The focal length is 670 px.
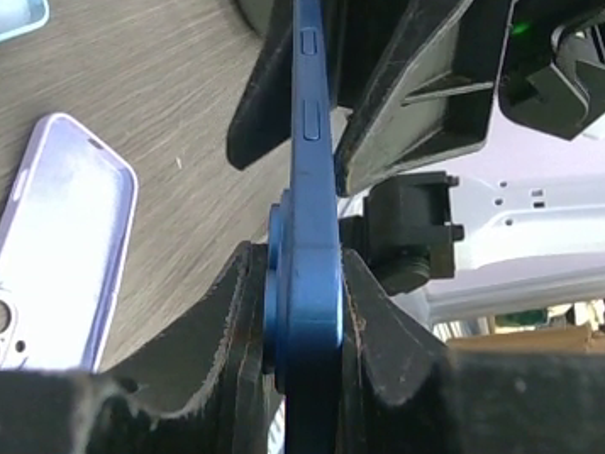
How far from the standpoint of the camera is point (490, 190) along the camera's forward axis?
517 mm

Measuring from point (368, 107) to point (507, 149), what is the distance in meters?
0.647

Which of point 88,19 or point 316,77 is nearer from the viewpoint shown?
point 316,77

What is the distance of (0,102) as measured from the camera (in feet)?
1.125

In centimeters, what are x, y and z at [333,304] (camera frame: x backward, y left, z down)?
(-9.0, -0.4, 1.0)

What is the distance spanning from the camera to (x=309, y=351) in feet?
0.290

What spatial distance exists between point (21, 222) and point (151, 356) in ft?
0.920

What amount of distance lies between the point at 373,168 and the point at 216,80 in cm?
37.3

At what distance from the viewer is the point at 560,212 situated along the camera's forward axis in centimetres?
49.2

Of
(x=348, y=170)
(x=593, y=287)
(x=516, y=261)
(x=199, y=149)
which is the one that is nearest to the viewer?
(x=348, y=170)

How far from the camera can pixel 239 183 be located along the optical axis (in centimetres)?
54.9

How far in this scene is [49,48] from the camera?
1.254 ft

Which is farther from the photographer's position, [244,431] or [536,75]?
[536,75]

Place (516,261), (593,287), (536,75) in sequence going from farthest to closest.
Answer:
(516,261) → (593,287) → (536,75)

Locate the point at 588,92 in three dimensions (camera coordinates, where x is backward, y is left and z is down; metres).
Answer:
(-0.340, -0.150, -0.070)

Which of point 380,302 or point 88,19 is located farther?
point 88,19

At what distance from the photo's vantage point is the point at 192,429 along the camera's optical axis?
0.046 meters

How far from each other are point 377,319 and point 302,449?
2.2 cm

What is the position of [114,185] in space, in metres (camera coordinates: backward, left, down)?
(-0.403, 0.113, -0.025)

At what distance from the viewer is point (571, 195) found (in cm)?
49.6

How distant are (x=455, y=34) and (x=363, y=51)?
0.135 feet

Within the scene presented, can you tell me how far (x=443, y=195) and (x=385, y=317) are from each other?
44.0 centimetres

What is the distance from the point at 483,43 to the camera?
0.742ft
